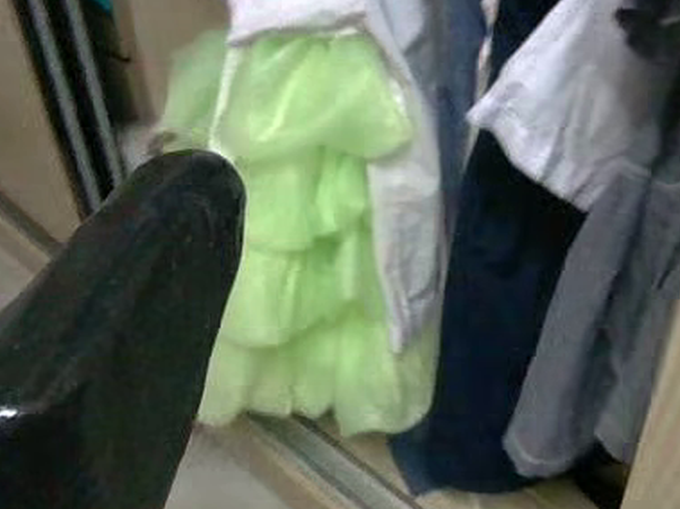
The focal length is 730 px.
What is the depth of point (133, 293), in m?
0.067
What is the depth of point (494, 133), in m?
0.496
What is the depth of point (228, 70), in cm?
65.4
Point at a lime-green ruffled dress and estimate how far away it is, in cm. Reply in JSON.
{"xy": [300, 110], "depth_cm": 61.5}
